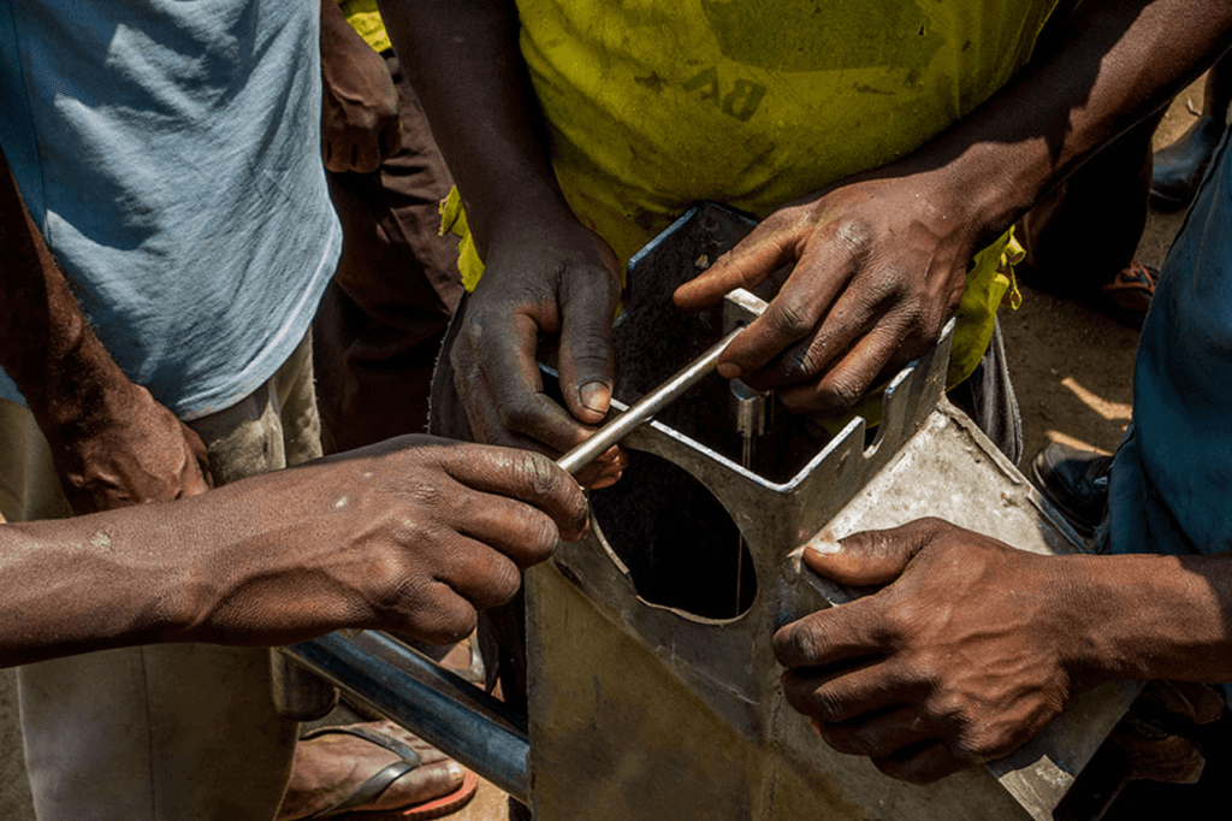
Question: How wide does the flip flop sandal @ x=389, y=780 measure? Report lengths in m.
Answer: 0.08 metres or so.

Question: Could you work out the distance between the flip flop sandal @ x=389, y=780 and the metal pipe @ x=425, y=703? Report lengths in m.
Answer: I get 0.60 metres.

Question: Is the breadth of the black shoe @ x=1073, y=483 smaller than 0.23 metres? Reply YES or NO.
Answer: YES

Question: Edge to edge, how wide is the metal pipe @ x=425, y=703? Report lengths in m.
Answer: The metal pipe @ x=425, y=703: about 0.05 metres.

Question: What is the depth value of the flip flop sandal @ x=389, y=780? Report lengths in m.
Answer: 1.95 metres or so.

